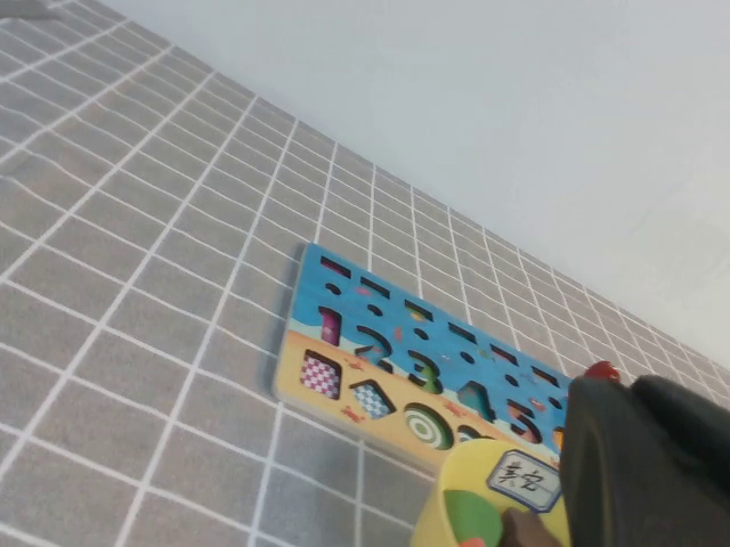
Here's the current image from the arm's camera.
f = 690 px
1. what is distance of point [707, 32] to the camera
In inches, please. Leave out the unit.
27.5
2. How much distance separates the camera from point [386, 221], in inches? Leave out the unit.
26.5
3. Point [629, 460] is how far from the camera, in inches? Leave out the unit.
3.3
